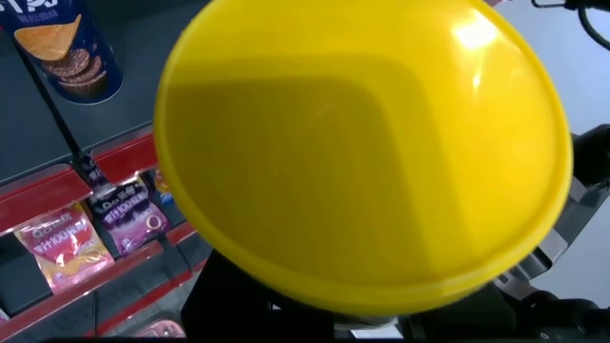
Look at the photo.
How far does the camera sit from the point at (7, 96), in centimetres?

31.0

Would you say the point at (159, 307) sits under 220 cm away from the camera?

Yes.

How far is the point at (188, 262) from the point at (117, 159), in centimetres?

80.3

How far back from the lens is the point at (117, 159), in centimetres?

31.7

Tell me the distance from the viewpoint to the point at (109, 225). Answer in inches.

25.4

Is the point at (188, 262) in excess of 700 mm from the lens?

Yes.

